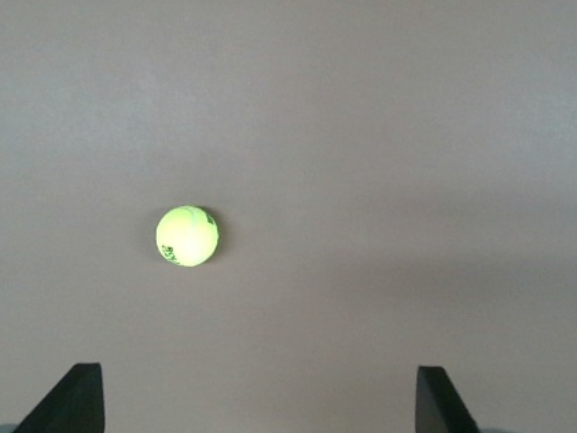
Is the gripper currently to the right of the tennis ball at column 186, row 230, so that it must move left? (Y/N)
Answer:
Y
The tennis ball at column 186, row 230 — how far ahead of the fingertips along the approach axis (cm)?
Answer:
41.7 cm
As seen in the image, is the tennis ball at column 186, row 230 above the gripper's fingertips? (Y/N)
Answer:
Y
